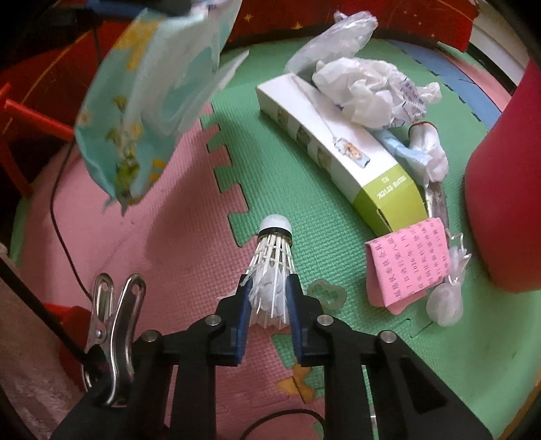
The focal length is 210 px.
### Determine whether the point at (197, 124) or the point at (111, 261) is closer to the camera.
the point at (111, 261)

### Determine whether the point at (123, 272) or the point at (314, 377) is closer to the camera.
the point at (314, 377)

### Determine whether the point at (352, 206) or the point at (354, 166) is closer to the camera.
the point at (354, 166)

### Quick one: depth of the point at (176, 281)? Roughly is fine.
175 mm

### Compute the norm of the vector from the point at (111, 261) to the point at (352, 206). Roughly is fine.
265 mm

